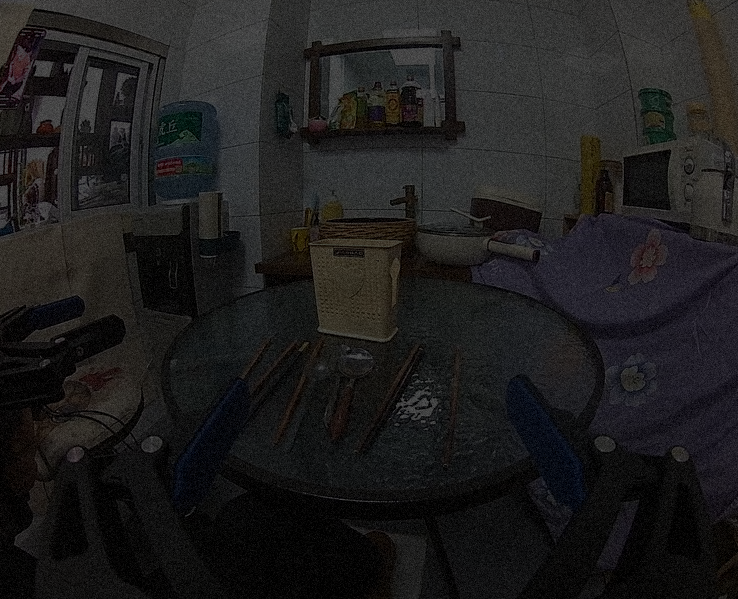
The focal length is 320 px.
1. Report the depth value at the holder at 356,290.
50.5 cm.
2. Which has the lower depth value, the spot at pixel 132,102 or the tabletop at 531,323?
The tabletop at 531,323 is the nearer one.
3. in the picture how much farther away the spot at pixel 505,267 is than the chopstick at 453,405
The spot at pixel 505,267 is farther by 62.6 cm.
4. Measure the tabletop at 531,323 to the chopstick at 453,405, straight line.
About 33.5 cm.
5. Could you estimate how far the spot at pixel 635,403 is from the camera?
46.5 cm or so.
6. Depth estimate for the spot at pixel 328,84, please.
The camera is 133.7 cm from the spot at pixel 328,84.
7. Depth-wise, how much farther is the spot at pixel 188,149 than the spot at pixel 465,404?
60.7 cm.
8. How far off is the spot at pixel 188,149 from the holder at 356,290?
Around 96.1 cm, point to point.
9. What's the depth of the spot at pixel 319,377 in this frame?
It's 40.2 cm away.
